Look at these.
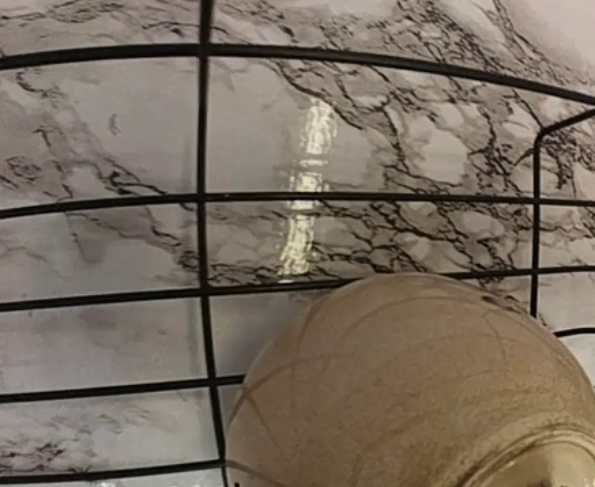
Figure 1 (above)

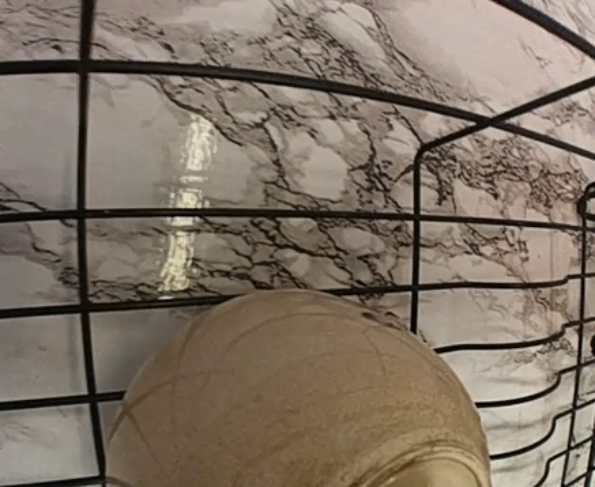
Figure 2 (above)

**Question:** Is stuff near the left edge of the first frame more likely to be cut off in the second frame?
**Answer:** Yes.

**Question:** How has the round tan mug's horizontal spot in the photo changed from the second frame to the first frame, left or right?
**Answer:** Right.

